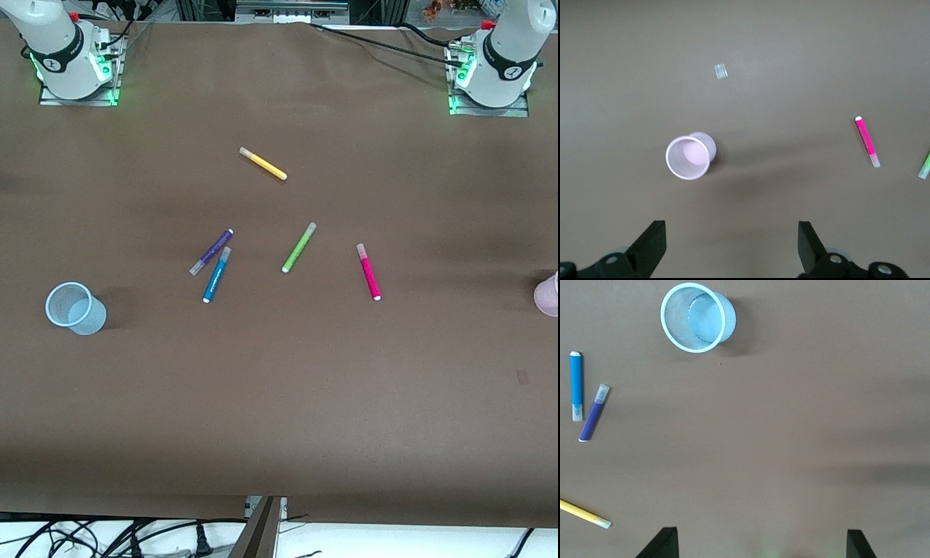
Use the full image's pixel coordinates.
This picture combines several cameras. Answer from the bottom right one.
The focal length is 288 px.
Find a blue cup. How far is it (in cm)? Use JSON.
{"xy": [695, 318], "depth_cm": 47.7}
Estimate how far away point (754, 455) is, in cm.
57.2
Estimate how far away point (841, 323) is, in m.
0.475
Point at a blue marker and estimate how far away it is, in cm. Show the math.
Position in the image: (575, 385)
Edge pixels: (575, 351), (578, 420)
Size in pixels = √((578 − 575)² + (420 − 351)²) = 69 px
Physical size ≈ 13.4 cm
Depth = focal length × physical size ÷ size in pixels = 288 × 13.4 ÷ 69 = 55.9 cm
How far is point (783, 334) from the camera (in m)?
0.486
